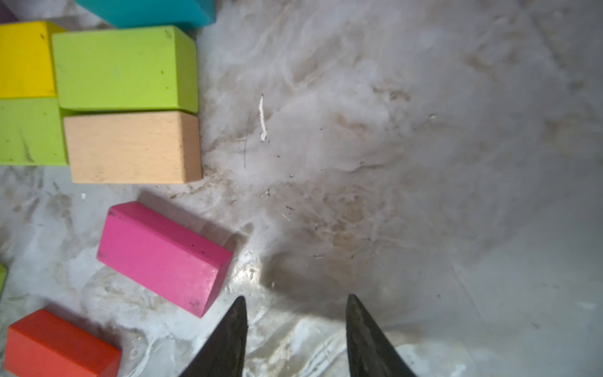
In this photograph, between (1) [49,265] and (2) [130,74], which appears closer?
(2) [130,74]

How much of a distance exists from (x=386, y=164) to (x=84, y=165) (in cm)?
13.9

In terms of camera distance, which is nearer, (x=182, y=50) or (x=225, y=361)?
(x=225, y=361)

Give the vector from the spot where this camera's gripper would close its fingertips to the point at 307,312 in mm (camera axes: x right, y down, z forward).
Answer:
(5, 9, 12)

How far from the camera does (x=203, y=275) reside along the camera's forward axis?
96mm

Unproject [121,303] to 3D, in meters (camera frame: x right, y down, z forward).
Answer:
(-0.103, 0.063, 0.123)

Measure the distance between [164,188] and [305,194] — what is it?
0.07 metres

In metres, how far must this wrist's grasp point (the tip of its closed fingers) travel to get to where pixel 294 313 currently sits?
0.02

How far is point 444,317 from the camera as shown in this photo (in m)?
0.10

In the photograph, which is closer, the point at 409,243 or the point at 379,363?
the point at 379,363

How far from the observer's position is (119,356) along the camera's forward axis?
126mm

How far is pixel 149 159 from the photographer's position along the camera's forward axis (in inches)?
3.67

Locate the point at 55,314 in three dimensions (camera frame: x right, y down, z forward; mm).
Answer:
(-151, 74, 132)

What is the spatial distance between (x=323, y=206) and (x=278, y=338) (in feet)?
0.23

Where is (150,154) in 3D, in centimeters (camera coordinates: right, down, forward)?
(-6.4, -1.3, 9.3)

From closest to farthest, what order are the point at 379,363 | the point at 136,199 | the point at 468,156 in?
the point at 379,363
the point at 468,156
the point at 136,199

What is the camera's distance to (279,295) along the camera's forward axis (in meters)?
0.11

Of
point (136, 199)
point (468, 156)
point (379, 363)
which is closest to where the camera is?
point (379, 363)

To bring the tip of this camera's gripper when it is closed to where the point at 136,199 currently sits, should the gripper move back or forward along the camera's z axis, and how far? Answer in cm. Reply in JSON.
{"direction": "forward", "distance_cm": 1.8}

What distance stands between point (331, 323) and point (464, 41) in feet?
0.43

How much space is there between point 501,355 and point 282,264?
107 millimetres

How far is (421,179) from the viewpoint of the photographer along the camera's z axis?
92mm

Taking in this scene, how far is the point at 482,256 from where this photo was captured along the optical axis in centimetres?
9.3

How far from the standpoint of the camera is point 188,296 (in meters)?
0.10

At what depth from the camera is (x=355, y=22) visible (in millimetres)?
88

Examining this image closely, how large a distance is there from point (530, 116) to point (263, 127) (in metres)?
0.11

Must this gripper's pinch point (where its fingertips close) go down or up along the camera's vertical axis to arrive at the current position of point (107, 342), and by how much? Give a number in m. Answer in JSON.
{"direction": "down", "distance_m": 0.038}
